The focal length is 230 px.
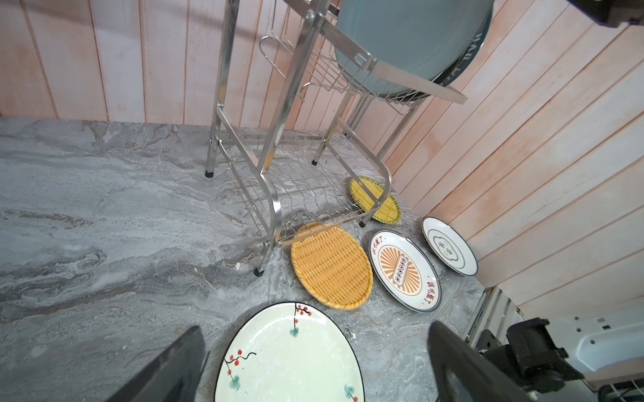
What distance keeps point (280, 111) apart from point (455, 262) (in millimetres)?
663

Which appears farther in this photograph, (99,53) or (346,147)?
(346,147)

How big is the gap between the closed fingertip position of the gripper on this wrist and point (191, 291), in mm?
294

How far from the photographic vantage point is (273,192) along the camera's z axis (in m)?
0.305

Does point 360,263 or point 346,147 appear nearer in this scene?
point 360,263

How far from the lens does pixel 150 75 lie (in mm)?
462

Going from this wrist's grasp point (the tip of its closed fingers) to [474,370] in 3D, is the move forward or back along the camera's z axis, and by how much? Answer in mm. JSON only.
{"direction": "back", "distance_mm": 27}

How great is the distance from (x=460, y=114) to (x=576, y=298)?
0.554 metres

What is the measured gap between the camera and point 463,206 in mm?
733

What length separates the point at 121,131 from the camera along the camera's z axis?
1.465ft

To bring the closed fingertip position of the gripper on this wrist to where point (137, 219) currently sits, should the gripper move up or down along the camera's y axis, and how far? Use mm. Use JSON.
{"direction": "up", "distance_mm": 33}

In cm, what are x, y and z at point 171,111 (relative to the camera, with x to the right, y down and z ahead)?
(-33.5, -21.0, 52.7)

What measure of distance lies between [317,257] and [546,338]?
1.316ft

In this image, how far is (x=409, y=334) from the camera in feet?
1.437

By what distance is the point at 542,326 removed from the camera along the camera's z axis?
1.254 feet

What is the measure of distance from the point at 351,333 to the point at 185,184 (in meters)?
0.397

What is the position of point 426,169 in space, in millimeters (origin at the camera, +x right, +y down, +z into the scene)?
(393, -125, 794)

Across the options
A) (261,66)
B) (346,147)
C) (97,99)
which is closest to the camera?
(97,99)

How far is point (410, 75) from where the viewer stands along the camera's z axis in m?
0.225

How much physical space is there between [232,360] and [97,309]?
16.9 centimetres

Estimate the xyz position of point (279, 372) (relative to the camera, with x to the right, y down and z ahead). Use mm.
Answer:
(-47, 206, 301)

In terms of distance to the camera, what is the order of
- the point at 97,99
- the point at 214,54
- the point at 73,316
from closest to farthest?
the point at 73,316 → the point at 97,99 → the point at 214,54

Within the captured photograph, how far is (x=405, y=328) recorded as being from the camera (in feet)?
1.451

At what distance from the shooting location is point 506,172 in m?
0.644

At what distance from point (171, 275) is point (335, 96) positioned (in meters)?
0.722

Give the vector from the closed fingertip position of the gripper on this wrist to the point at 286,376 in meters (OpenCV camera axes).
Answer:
(-0.037, 0.160, 0.207)

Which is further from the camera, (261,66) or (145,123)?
(261,66)
